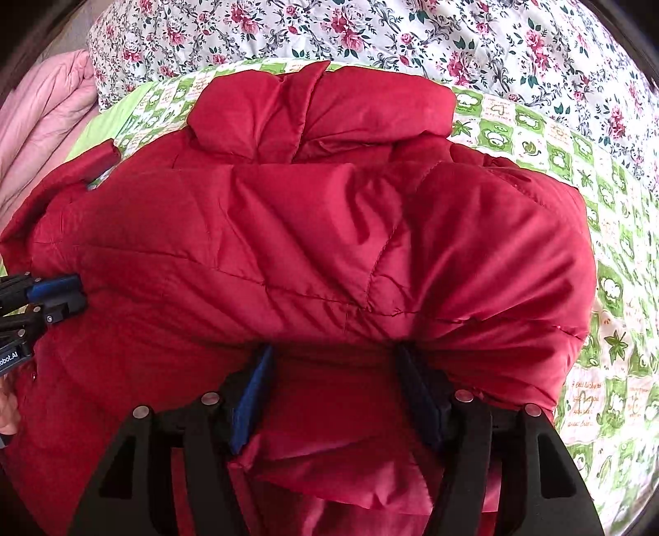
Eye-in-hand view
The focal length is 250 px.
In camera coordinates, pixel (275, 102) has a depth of 18.0 cm.
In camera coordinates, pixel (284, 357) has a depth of 11.6 cm.
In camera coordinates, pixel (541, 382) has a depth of 6.9 cm.
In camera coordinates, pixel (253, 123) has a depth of 17.9 cm.
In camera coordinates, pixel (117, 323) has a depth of 10.7 cm.
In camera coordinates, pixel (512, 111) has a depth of 18.2 cm.
